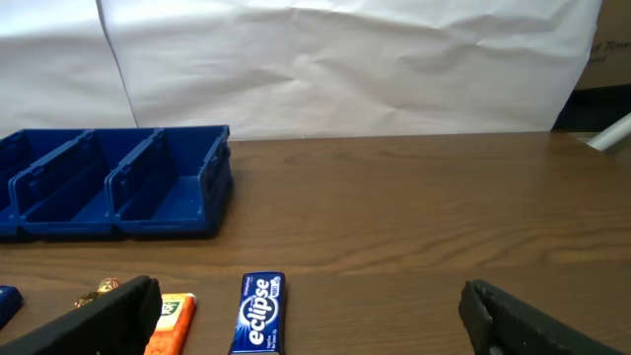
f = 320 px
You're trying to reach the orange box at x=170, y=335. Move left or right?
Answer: left
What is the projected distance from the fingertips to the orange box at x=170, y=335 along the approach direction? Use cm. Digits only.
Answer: 9.0
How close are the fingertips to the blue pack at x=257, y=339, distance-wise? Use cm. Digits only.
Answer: 17.5
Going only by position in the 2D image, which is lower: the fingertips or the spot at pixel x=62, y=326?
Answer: the spot at pixel x=62, y=326
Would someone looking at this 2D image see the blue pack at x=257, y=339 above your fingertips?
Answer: no
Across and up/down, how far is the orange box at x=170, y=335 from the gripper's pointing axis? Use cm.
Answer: left: 11.6; down: 15.4
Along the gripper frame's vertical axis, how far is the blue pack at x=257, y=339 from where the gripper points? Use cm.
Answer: down: 14.7
